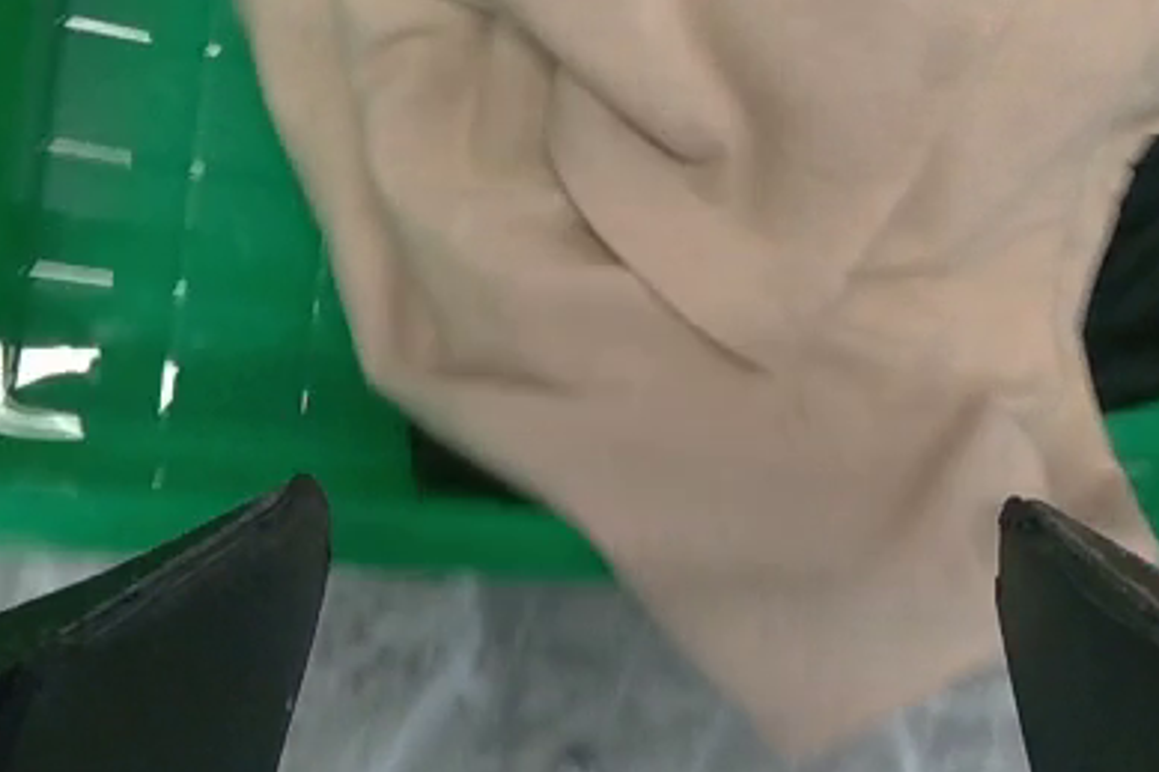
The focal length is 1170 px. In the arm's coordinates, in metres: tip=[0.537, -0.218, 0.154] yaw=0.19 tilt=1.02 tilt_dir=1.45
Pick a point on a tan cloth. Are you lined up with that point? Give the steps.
Tan cloth: pixel (731, 22)
Where the gripper would land, going straight down: (511, 501)
Offset right in the picture ≈ 0.035 m
Offset up in the picture ≈ 0.089 m
Picture right, in the arm's axes = (cos(yaw), sin(yaw)) = (cos(0.19), sin(0.19)) = (0.982, 0.189)
Picture up, in the arm's axes = (-sin(yaw), cos(yaw)) = (-0.189, 0.982)
Move = offset right · picture right + offset up · picture up = 0.035 · (0.982, 0.189) + 0.089 · (-0.189, 0.982) = (0.018, 0.094) m
Goal = tip + move = (0.537, -0.218) + (0.018, 0.094) = (0.555, -0.124) m
Distance to move = √(0.018² + 0.094²) = 0.096 m
Lined up (within 0.02 m)? 0.096 ≥ 0.02, so no
